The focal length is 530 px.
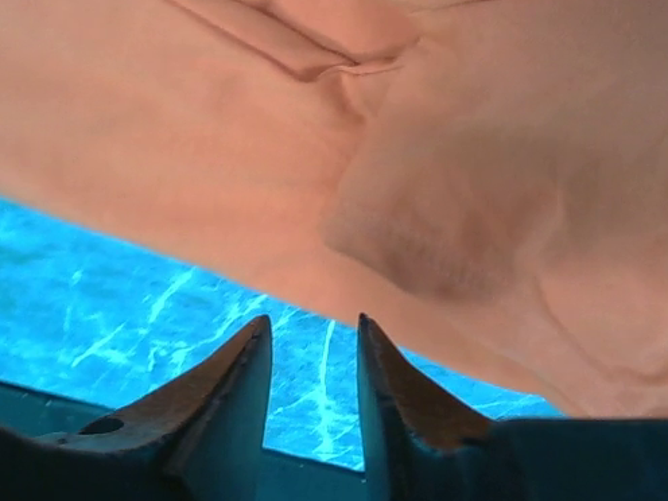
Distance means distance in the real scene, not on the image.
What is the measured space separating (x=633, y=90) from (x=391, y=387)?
4.57 inches

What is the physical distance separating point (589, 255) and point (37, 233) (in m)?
0.210

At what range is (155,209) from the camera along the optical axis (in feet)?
0.633

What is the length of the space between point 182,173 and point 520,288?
12.5 centimetres

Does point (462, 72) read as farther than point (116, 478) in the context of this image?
Yes

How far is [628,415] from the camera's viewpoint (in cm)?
20.7

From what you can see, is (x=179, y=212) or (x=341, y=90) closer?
(x=341, y=90)

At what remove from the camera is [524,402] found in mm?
240

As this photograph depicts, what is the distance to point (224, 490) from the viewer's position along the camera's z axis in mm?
83

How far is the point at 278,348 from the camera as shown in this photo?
0.238 metres

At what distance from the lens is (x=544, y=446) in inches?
1.27

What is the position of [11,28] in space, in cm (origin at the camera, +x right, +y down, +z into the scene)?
(-9.9, -6.8, 16.1)

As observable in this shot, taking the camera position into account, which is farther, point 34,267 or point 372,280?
point 34,267

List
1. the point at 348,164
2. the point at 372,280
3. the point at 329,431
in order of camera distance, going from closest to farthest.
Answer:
the point at 348,164 < the point at 372,280 < the point at 329,431

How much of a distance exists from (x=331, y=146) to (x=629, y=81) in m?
0.087

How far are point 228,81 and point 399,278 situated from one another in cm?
8.7

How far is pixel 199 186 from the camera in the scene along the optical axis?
0.187 metres

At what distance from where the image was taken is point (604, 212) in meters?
0.168

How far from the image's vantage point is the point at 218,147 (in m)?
0.177

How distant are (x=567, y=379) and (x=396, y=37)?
142 millimetres

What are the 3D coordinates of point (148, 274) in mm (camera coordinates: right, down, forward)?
(-77, 10, 220)

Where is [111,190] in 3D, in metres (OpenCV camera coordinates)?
(-0.081, -0.022, 0.191)

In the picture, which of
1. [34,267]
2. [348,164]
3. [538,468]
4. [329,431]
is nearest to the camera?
[538,468]
